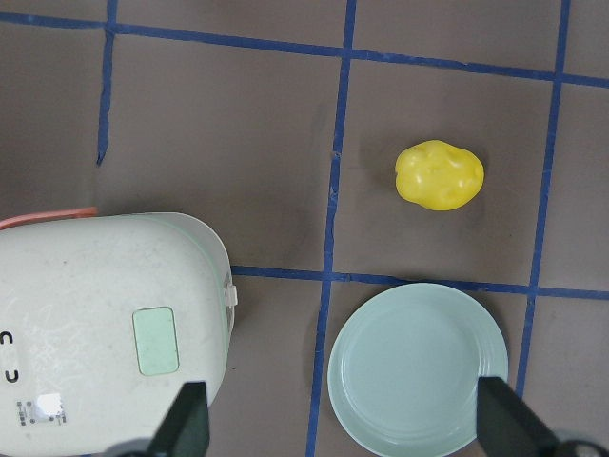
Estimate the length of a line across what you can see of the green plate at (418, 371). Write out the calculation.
True size ≈ 20.4 cm
Opposite edges: (327, 369), (508, 369)
Size in pixels = 508 − 327 = 181 px
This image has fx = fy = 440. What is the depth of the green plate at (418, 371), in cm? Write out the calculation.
Depth = focal length × true size ÷ size in pixels = 440 × 20.4 ÷ 181 = 49.6 cm
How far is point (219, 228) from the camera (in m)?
0.472
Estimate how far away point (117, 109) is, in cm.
45.5
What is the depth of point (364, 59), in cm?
47.1
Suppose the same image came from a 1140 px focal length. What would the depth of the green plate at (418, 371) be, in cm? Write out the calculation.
Depth = focal length × true size ÷ size in pixels = 1140 × 20.4 ÷ 181 = 128.5 cm
